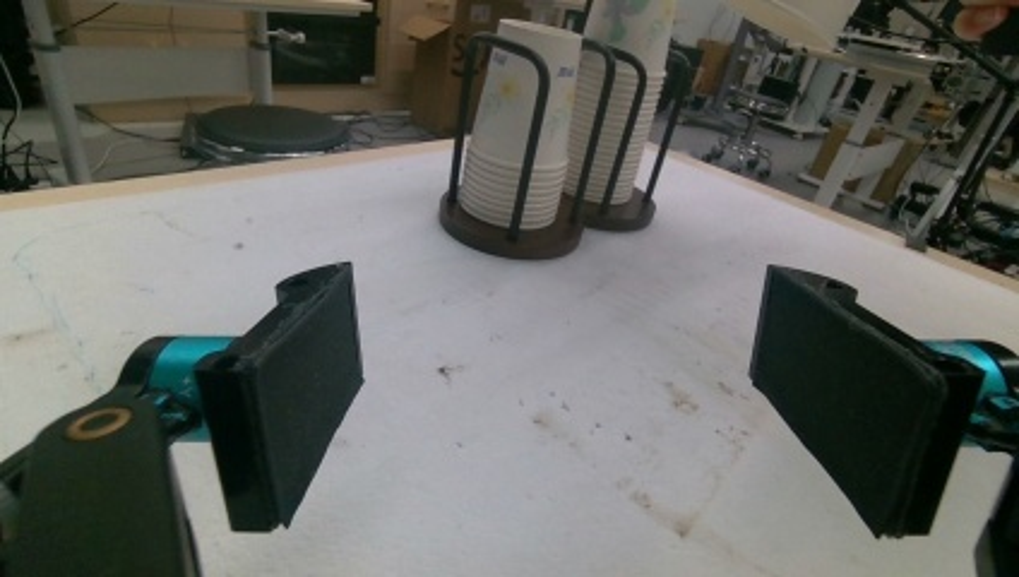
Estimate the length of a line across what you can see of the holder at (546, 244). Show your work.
Physical size ≈ 12.3 cm
Opposite edges: (505, 255), (538, 55)
Size in pixels = sqrt((538 - 505)^2 + (255 - 55)^2) = 203 px
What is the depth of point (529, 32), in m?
0.307
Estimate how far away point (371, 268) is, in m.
0.311
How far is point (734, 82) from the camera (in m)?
3.990
